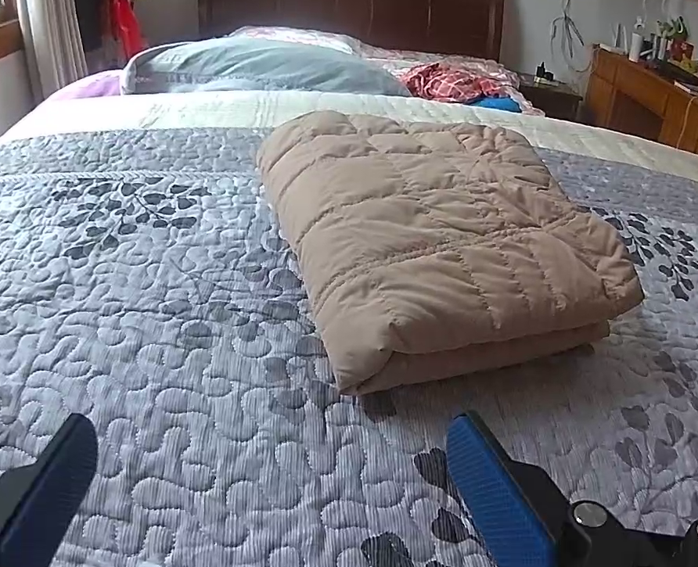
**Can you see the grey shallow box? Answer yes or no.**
no

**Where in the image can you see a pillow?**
column 264, row 69

